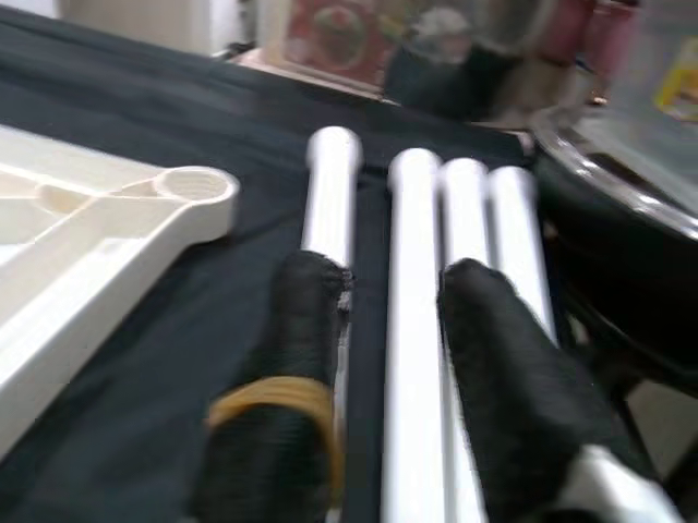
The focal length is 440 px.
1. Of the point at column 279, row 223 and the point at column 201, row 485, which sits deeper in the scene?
point at column 279, row 223
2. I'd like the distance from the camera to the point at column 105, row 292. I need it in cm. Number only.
21.9
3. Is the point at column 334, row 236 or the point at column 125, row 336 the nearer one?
point at column 125, row 336
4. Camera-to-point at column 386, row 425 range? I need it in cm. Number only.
21.7
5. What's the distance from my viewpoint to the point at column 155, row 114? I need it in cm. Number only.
47.7
